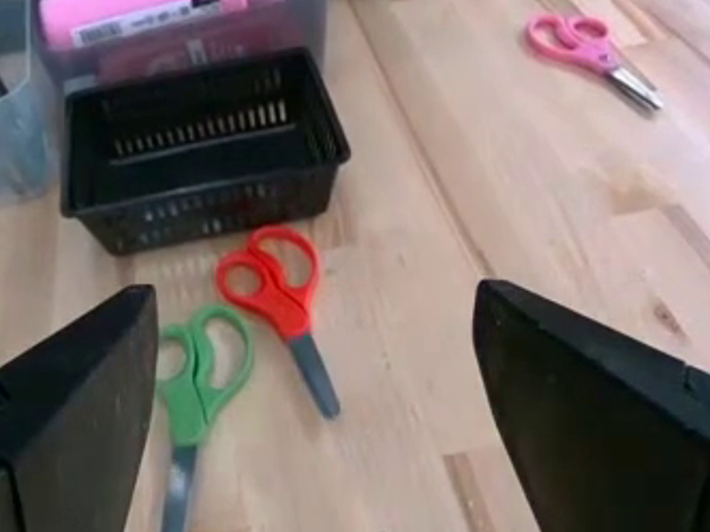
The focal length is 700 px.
Should a stitched panorama frame go on the right or left edge to reveal more space on the side of the gripper opposite the green scissors at pixel (195, 400)?
Right
If image x increased to the left instead, would the x of the pink scissors at pixel (580, 48) minus the x of the green scissors at pixel (195, 400) be positive or negative?
Negative
If this were one lens of a stereo pair, which would show the larger disparity between left and right images: the green scissors at pixel (195, 400) or the pink scissors at pixel (580, 48)?
The green scissors
If the gripper pulled the pink scissors at pixel (580, 48) sideways toward itself, which way would the pink scissors at pixel (580, 48) slide, left or right, from the camera's view?
Left
If a cord tied at the lens exactly reached the pink scissors at pixel (580, 48), would it be too short for the green scissors at pixel (195, 400)?
No
